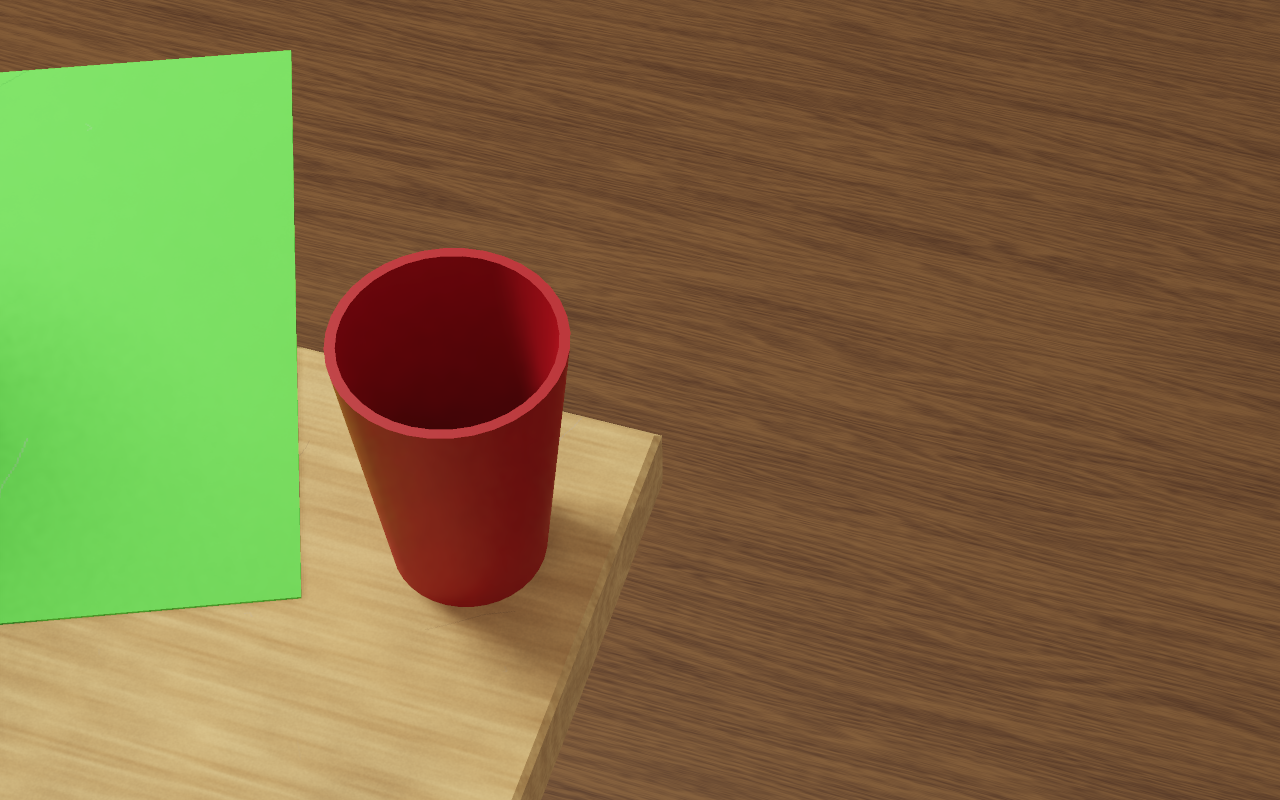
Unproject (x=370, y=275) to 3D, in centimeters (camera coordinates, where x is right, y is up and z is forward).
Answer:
(-7.5, 3.4, 69.3)

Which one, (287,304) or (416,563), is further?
(287,304)

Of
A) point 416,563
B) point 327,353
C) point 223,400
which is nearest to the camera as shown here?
point 327,353

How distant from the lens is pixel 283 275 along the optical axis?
32.24 inches

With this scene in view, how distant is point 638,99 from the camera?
175.8 cm

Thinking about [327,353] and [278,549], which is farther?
[278,549]

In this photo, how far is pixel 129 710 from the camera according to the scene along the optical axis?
0.72 metres

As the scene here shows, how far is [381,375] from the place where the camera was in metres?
0.71

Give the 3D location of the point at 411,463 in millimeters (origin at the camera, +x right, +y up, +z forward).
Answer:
(-61, -17, 671)

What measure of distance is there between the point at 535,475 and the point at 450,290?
0.06 m

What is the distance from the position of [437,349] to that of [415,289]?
0.03 meters

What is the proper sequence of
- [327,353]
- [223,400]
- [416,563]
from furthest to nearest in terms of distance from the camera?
[223,400]
[416,563]
[327,353]

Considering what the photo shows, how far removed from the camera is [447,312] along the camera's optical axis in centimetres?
71.3

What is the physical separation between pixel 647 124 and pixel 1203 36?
0.41 metres

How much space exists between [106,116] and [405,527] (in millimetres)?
238

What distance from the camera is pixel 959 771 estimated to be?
1426 millimetres

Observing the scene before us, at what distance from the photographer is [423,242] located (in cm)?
167.8

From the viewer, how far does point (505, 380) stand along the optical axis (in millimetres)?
728

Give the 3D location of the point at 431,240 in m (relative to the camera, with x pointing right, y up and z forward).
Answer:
(-0.140, 0.107, 1.679)

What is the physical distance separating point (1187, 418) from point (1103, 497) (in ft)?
0.28

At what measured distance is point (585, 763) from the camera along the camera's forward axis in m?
1.43

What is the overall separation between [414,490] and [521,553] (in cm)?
5.3

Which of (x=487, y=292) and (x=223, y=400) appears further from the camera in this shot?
(x=223, y=400)
